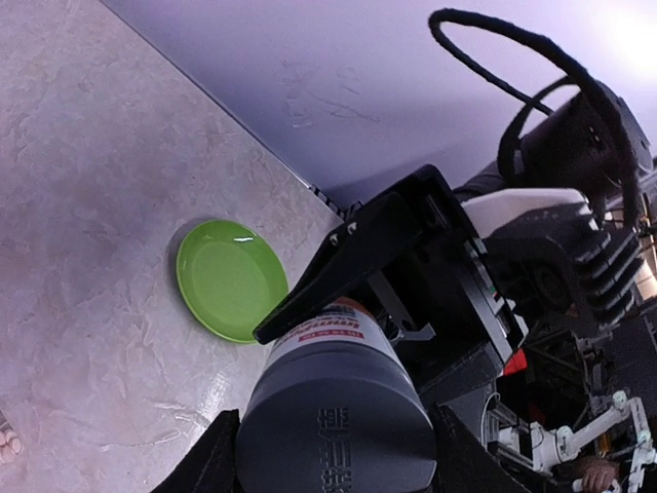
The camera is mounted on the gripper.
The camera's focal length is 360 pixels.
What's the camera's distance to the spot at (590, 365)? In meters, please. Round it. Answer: Approximately 2.58 meters.
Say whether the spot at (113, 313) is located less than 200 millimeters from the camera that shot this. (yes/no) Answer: no
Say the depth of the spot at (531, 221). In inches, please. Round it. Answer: That's 4 inches.
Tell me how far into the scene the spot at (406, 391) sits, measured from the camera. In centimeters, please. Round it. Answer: 8 centimeters.
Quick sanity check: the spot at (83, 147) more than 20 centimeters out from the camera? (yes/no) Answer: yes
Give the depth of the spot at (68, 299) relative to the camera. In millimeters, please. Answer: 264 millimeters.
